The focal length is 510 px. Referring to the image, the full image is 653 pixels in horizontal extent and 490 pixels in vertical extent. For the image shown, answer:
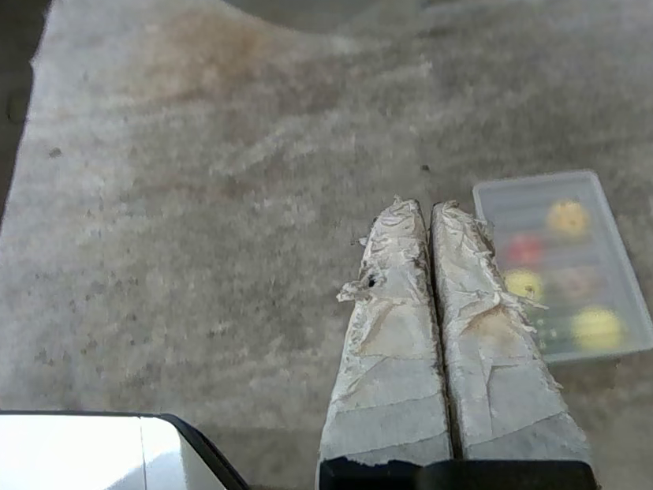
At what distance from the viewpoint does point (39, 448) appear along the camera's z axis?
47.3 cm

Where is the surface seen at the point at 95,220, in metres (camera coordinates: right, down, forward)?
(-0.387, -0.040, 0.909)

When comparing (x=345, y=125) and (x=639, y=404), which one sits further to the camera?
(x=345, y=125)

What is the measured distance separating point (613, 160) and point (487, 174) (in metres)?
0.211

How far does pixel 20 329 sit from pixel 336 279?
0.490 meters

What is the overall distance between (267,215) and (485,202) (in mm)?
353

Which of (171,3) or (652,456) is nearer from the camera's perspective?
(652,456)

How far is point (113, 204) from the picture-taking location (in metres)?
0.918

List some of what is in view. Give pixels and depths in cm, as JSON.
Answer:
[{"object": "red die", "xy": [524, 248], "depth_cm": 69.8}, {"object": "yellow die", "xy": [566, 217], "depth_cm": 70.8}]

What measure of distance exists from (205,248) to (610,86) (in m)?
0.768

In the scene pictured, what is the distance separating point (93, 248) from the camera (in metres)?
0.882

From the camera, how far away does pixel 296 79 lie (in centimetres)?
99.8

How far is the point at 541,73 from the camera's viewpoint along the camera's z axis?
3.000 ft

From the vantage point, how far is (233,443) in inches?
27.39

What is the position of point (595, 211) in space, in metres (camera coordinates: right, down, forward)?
(0.385, -0.048, 0.695)

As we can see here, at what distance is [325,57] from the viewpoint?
101.6cm

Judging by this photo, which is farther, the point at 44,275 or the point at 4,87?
the point at 4,87

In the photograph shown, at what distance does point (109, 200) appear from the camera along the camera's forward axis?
3.036 feet
